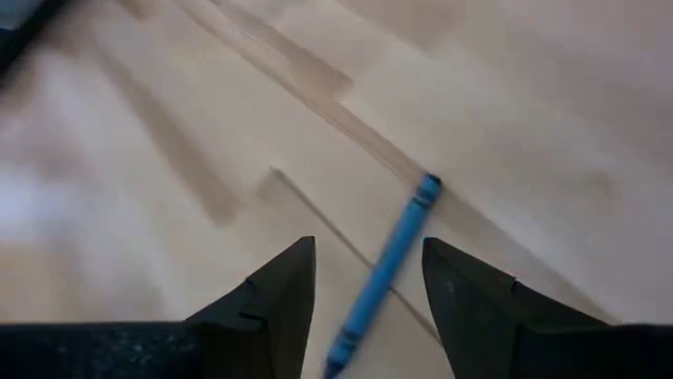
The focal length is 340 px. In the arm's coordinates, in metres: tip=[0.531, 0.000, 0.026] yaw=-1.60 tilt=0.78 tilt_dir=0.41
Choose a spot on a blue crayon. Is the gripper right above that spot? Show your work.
Blue crayon: pixel (412, 220)
Going straight down, the gripper lands at: (394, 263)
Gap right in the picture ≈ 0.008 m
Gap up in the picture ≈ 0.017 m
Picture right, in the arm's axes = (cos(yaw), sin(yaw)) = (cos(-1.60), sin(-1.60)) = (-0.029, -1.000)
Picture up, in the arm's axes = (-sin(yaw), cos(yaw)) = (1.000, -0.029)
Move = gap right * picture right + gap up * picture up = 0.008 * (-0.029, -1.000) + 0.017 * (1.000, -0.029) = (0.017, -0.008) m
Target = tip + move = (0.531, 0.000) + (0.017, -0.008) = (0.548, -0.008) m
Distance to move = sqrt(0.017^2 + (-0.008)^2) = 0.019 m
Lined up (within 0.02 m)? 0.019 < 0.02, so yes
